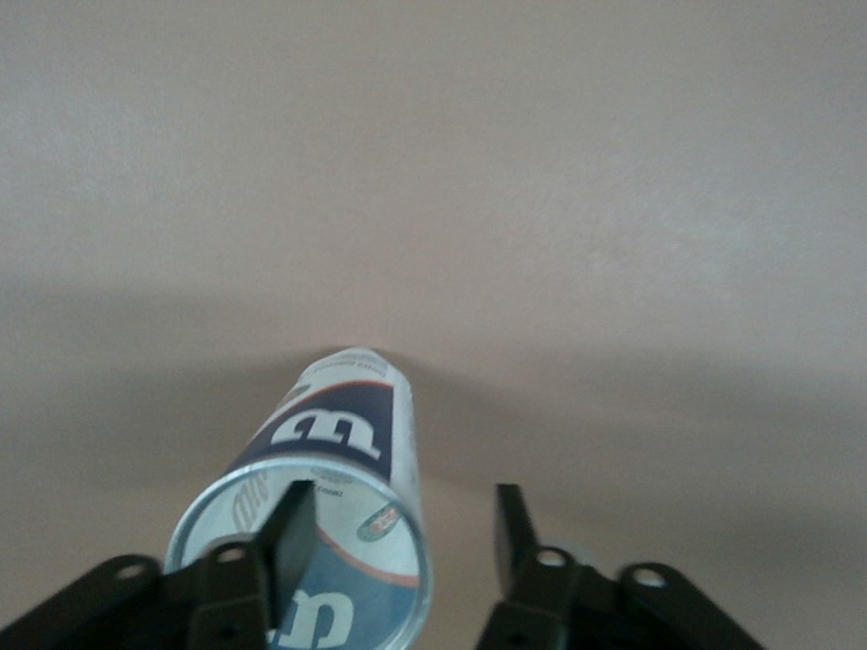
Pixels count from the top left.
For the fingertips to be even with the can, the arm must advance 16 millimetres.
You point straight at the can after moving 22 millimetres to the left and 27 millimetres up.
